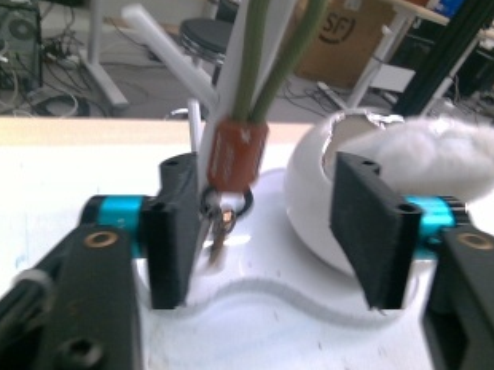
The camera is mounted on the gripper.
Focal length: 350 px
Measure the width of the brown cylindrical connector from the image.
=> 0.021 meters
